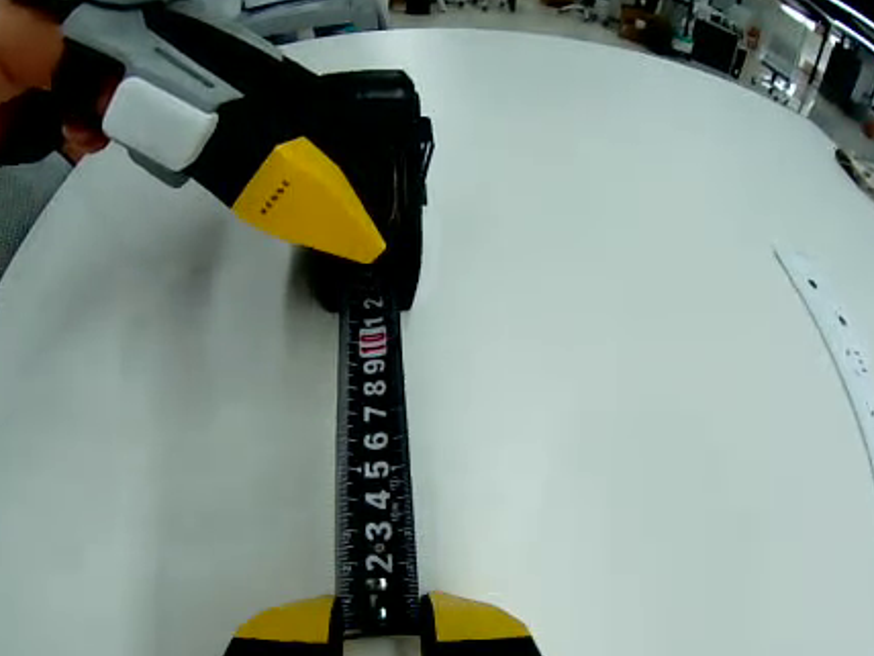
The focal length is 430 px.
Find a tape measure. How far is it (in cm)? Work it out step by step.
Location: (374, 489)
Edges: (337, 454), (409, 454)
Apparent size = 409 - 337 = 72 px
True size ~ 2.2 cm
Depth = focal length * true size / apparent size = 430 * 2.2 / 72 = 13.1 cm
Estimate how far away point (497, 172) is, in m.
0.228
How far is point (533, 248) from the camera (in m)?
0.195
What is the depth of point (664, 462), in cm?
14.0
